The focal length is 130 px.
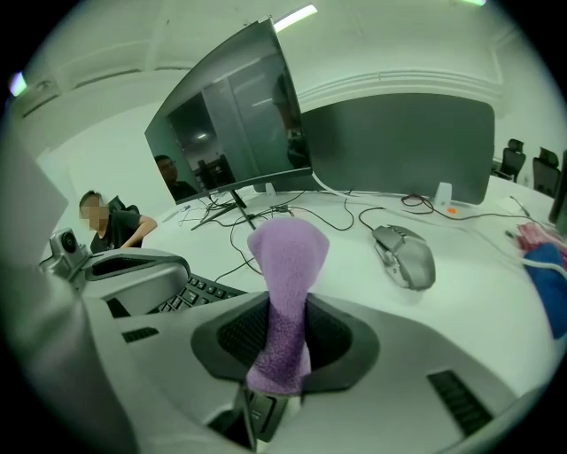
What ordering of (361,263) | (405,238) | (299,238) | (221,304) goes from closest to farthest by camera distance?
(221,304) → (299,238) → (405,238) → (361,263)

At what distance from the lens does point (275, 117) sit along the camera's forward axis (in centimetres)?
21.8

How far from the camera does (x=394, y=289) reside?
0.408 feet

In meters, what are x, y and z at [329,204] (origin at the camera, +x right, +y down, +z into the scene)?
(0.114, -0.062, 0.347)

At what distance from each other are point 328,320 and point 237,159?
0.353 meters

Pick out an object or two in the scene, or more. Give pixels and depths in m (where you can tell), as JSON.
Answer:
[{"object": "cloth", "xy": [285, 285], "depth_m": 0.098}, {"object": "person", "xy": [105, 221]}]

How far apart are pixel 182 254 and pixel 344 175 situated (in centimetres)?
51.6

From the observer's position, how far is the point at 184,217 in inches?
27.16

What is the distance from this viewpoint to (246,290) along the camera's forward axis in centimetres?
18.3

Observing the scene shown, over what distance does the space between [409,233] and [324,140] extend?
29.9 cm

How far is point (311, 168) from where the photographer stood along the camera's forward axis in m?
0.261

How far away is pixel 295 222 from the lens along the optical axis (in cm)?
12.1

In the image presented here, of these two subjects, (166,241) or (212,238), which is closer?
(212,238)

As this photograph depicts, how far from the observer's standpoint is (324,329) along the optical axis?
2.76 inches

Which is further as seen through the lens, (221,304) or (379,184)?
(379,184)

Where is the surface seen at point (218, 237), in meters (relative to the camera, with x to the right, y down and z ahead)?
(-0.193, 0.027, 0.353)

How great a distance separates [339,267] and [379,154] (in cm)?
28.4

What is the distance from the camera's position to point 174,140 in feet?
1.024
